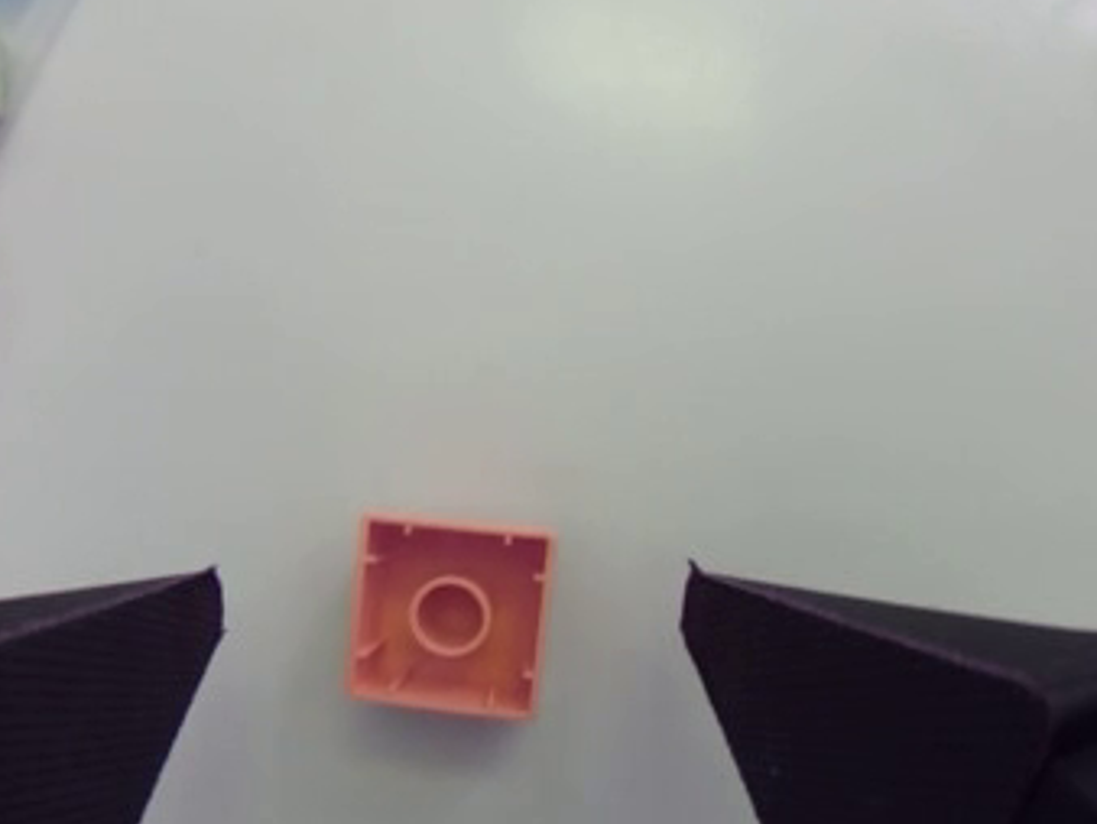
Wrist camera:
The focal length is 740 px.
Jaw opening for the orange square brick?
3.1cm.
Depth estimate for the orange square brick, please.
12.0cm.
